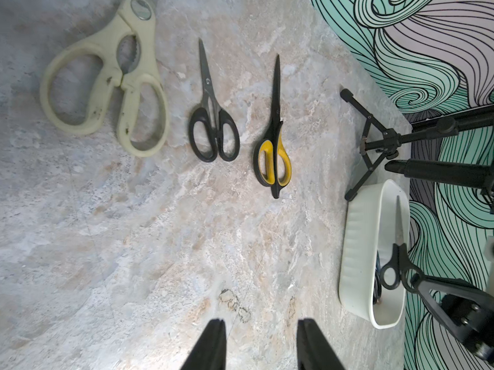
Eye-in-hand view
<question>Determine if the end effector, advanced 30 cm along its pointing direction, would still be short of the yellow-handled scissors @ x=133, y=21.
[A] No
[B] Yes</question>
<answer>A</answer>
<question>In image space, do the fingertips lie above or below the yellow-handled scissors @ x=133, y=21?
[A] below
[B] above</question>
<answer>A</answer>
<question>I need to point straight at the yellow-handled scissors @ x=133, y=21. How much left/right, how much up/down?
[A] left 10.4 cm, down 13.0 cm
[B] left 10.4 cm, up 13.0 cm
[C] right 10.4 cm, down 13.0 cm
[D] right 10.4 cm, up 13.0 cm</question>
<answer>B</answer>
